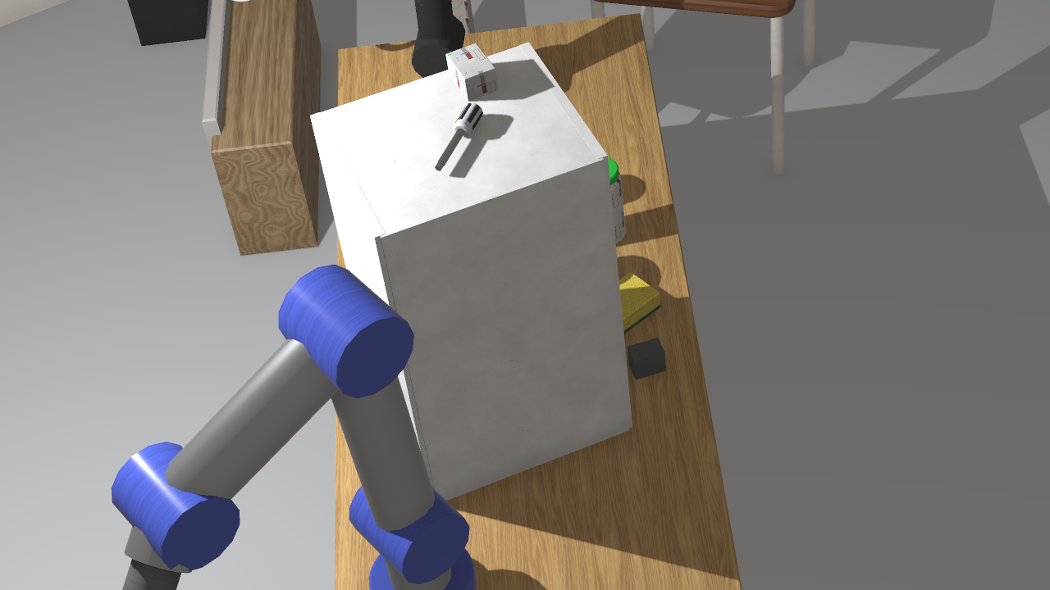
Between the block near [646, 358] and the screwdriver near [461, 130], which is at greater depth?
I'd go with the block.

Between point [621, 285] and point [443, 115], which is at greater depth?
I'd go with point [621, 285].

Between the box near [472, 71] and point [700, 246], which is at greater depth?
I'd go with point [700, 246].

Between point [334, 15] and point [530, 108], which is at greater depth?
I'd go with point [334, 15].

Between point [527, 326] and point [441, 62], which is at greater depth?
I'd go with point [441, 62].

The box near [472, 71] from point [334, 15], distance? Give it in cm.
I get 235 cm.

